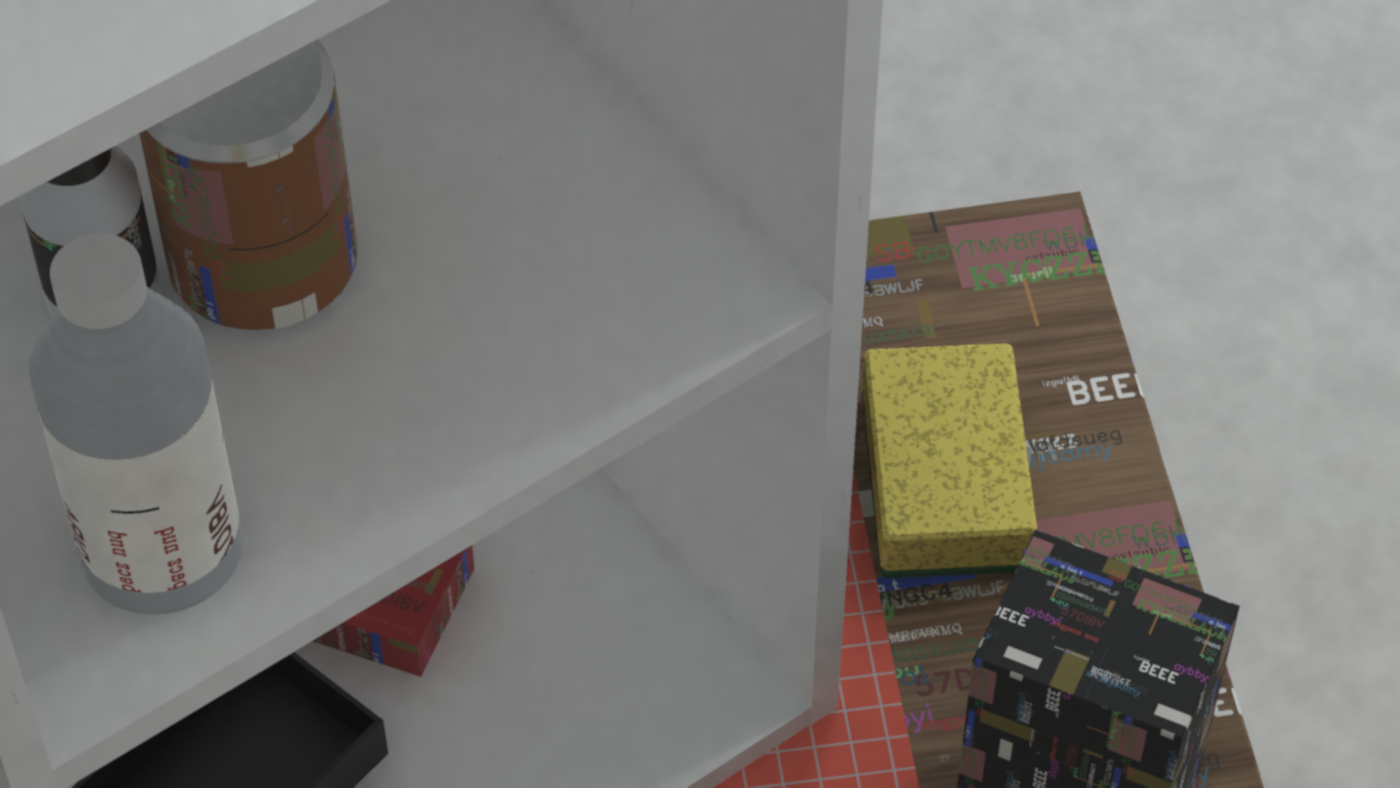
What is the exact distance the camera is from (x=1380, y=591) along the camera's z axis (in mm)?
2668

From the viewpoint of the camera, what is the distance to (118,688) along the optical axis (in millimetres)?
1207

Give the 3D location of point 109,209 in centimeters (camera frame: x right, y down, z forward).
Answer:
(-21.8, -6.8, 124.4)

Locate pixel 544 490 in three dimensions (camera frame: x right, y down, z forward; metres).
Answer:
(-0.059, 0.036, 1.268)

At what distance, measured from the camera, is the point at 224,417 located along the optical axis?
50.27 inches

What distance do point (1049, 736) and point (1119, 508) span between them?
0.247m

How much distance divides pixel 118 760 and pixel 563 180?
1.198ft

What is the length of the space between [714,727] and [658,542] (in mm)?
105

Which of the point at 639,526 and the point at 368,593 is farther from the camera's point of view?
the point at 639,526

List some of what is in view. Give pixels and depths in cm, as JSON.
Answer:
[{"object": "sponge", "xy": [947, 460], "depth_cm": 161.2}, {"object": "bottle", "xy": [134, 433], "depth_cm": 113.5}]

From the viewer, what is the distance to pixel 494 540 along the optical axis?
1.610 metres

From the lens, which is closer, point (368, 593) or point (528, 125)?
point (368, 593)

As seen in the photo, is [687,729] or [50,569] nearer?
[50,569]

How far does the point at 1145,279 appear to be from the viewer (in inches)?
112.24

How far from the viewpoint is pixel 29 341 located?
1298 mm

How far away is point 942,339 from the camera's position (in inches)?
66.92

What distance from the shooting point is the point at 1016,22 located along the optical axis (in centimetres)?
302.2

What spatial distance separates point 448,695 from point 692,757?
118 millimetres
